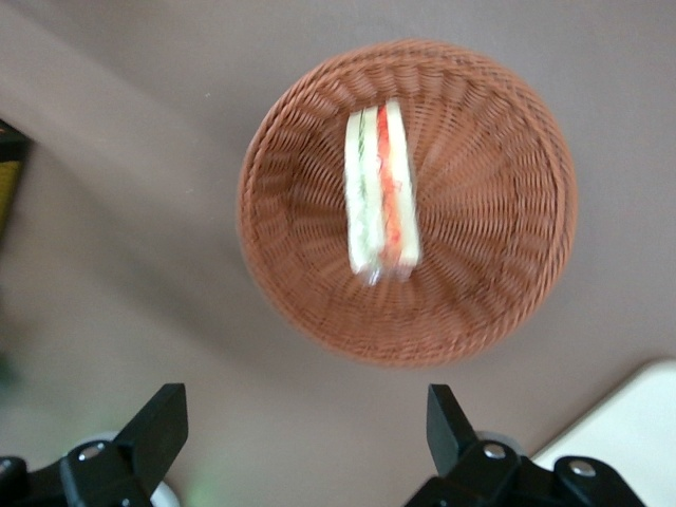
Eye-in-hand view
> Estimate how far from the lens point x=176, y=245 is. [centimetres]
46.0
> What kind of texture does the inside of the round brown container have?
It has a ribbed, woven texture that runs in rings around the center.
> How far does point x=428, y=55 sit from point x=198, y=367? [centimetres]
43.5
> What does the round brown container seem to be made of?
Woven wicker or rattan-like strands
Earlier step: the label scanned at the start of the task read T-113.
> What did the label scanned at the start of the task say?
The scanned label read T-113.
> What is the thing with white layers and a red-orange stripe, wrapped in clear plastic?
It looks like a packaged sandwich, possibly a toy one.
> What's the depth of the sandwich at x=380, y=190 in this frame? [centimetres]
31.6
